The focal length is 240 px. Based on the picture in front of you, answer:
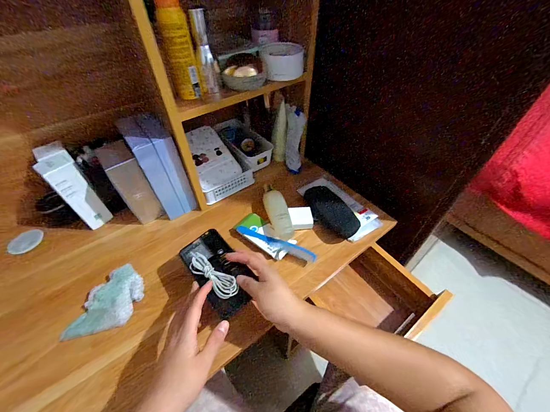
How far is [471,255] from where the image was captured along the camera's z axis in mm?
1225

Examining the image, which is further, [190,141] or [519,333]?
[519,333]

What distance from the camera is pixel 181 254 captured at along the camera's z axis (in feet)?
1.415

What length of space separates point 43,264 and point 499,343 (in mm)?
1862

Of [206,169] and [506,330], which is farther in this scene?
[506,330]

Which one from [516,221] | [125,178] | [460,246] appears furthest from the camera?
[460,246]

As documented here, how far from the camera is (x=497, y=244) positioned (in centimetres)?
110.0

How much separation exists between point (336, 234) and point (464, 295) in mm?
1262

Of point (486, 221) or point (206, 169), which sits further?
point (486, 221)

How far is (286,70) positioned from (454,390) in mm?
586

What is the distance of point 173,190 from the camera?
1.739 feet

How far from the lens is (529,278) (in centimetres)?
105.9

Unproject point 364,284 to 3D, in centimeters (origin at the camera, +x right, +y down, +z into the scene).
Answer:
(22.2, 19.5, 60.3)

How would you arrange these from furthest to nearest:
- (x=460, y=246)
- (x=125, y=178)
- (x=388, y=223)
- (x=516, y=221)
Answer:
(x=460, y=246)
(x=516, y=221)
(x=388, y=223)
(x=125, y=178)

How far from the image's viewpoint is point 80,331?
1.349 feet

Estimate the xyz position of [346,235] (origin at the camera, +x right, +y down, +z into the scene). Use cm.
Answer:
(15.6, 6.5, 52.8)

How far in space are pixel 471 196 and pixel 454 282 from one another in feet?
1.669

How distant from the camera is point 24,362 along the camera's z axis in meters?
0.381

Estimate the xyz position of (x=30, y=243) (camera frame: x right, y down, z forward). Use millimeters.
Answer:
(-551, 84, 546)

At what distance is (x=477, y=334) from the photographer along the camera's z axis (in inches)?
50.42

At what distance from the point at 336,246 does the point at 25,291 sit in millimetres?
612

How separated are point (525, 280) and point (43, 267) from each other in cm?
170.0

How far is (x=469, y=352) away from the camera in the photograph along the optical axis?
1.296 meters
